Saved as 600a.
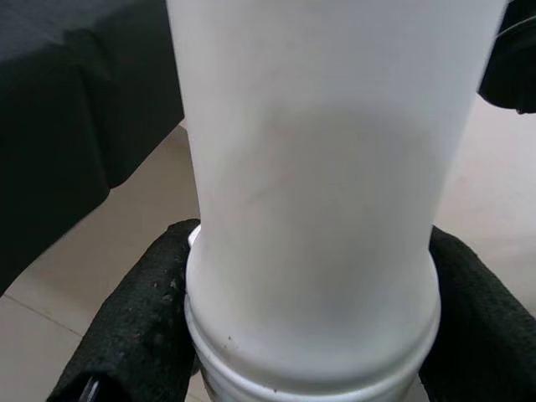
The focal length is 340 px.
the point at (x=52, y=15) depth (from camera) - 0.143 m
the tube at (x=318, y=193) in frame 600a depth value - 0.056 m
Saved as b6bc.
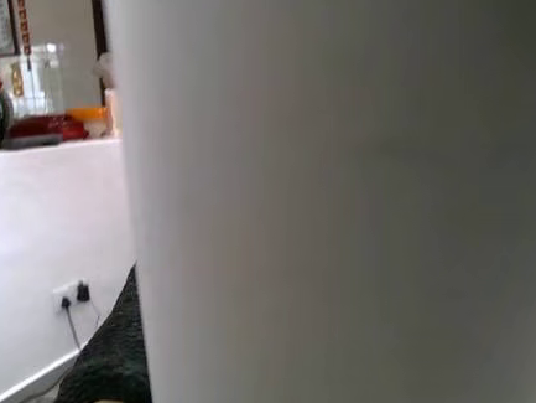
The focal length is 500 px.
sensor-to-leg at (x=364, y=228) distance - 0.045 m
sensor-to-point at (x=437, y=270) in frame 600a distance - 0.071 m
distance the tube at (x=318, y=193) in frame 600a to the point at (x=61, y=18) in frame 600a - 0.153 m
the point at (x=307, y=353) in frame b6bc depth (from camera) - 0.051 m
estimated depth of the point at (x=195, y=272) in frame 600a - 0.064 m
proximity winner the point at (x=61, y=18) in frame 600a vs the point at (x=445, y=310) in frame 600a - The point at (x=445, y=310) in frame 600a
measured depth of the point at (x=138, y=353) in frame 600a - 0.054 m
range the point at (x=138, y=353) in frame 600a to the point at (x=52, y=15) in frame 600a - 0.154 m
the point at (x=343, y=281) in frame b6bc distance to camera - 0.046 m
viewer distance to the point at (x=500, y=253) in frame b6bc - 0.045 m
